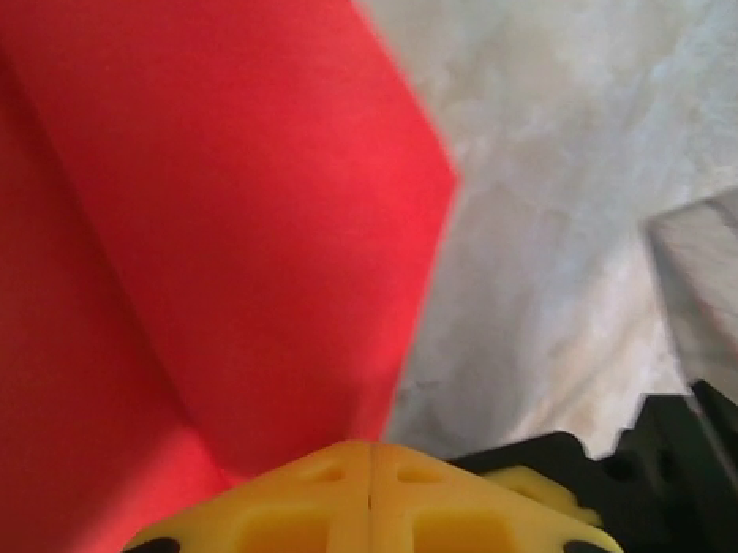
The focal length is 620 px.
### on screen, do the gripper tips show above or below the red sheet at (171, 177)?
below

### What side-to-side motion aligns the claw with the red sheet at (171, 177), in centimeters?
2.7 cm to the left

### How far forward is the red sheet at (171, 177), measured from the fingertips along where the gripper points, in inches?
0.4 in

